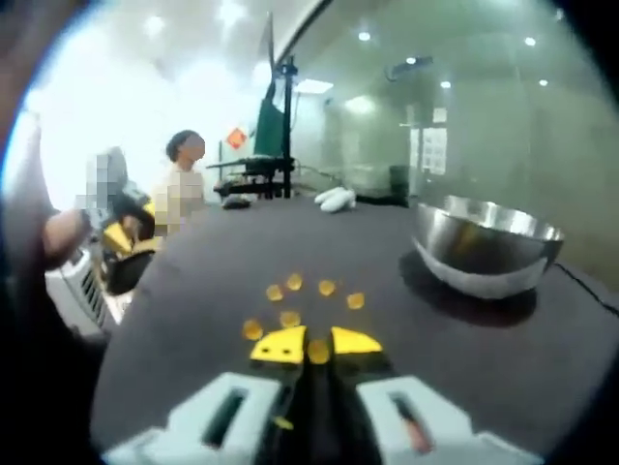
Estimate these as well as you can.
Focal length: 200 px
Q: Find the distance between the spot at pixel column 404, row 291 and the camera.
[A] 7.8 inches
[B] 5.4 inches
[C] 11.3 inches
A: [A] 7.8 inches
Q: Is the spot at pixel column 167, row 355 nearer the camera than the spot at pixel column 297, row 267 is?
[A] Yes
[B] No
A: [A] Yes
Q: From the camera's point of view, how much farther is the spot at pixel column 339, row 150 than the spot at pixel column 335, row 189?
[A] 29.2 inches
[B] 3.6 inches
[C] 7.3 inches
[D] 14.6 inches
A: [D] 14.6 inches
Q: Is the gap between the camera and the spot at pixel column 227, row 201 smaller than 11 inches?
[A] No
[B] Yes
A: [A] No
